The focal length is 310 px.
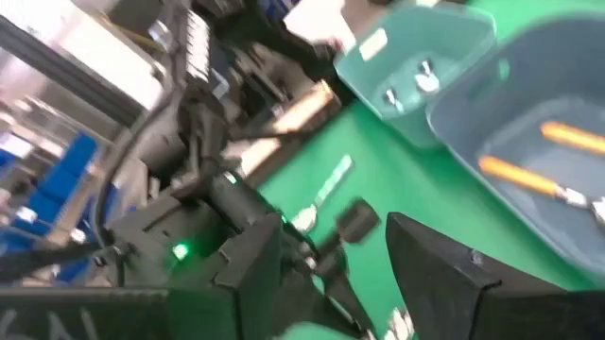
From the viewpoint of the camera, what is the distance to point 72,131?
3.613 metres

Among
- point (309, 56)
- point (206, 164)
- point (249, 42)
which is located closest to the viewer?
point (206, 164)

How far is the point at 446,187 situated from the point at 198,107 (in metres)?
0.347

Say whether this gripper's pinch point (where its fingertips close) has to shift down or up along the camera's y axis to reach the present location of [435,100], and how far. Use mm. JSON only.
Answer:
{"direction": "up", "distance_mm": 105}

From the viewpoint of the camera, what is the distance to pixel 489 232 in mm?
364

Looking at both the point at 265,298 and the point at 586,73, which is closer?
the point at 265,298

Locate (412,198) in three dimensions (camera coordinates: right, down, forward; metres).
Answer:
(0.164, 0.041, 0.458)

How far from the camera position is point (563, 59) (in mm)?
349

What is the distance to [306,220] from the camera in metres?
0.565

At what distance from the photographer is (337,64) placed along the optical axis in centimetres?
60.7

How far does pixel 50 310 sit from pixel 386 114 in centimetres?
43.1

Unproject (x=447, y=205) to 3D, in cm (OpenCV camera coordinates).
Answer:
(19.7, 4.7, 41.7)

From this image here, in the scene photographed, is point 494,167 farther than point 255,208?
Yes

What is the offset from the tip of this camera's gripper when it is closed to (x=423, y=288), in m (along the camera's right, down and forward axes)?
(0.021, 0.012, -0.029)

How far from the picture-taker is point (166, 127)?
243 millimetres

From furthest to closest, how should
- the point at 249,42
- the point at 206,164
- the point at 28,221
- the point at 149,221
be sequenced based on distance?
1. the point at 28,221
2. the point at 249,42
3. the point at 206,164
4. the point at 149,221

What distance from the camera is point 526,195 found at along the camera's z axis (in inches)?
13.94

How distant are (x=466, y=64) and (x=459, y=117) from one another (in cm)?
6.4

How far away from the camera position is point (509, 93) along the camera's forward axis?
1.265ft

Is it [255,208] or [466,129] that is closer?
[255,208]

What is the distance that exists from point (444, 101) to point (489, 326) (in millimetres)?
366

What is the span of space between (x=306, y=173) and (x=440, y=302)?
1.945 feet

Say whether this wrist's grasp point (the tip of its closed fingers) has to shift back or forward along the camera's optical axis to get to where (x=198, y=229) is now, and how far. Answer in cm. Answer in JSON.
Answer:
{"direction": "forward", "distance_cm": 11.3}

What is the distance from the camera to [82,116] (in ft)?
12.258

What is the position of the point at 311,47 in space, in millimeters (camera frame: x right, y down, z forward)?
(16, -238, 589)

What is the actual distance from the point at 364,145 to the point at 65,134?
4123 mm

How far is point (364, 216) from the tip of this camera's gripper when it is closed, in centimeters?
14.7
